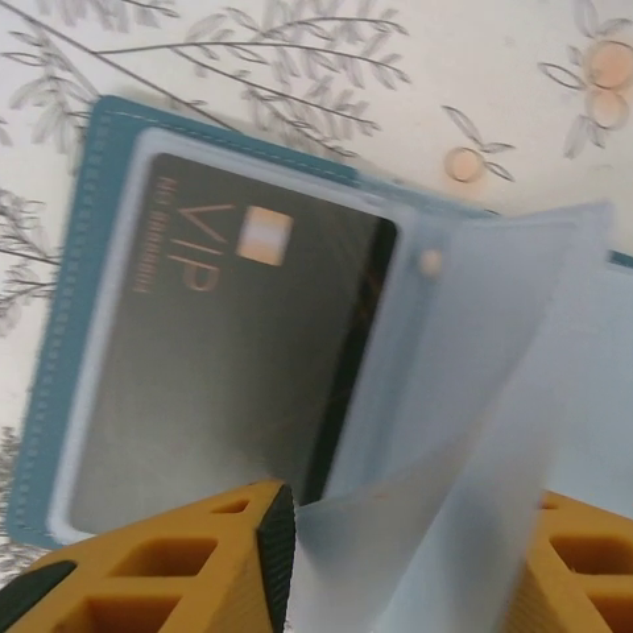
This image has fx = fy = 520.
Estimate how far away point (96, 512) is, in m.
0.122
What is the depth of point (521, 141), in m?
0.123
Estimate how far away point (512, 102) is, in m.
0.121
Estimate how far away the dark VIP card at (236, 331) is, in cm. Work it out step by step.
Real span ≈ 7.3 cm
Edge pixels: (190, 495), (277, 186)
Apparent span = √((277 - 190)² + (495 - 186)²) = 321 px
Distance = focal length · real span / apparent span = 520 · 7.3 / 321 = 11.8 cm
